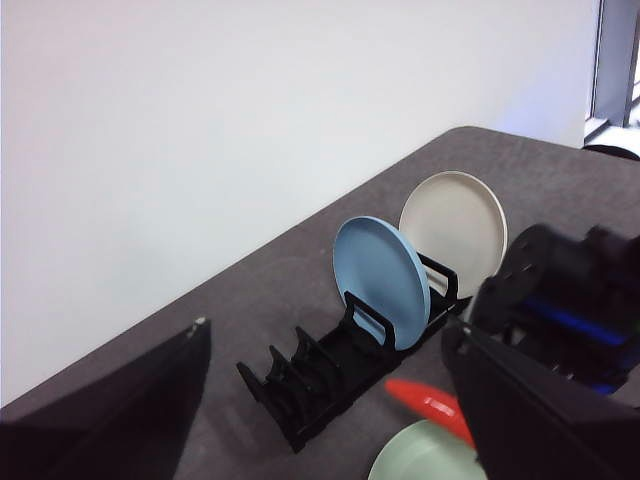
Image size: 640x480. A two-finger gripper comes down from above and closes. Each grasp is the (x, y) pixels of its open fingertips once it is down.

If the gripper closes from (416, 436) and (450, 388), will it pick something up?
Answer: Yes

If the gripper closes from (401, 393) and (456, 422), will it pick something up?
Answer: No

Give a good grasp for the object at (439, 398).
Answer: [[407, 429], [446, 387]]

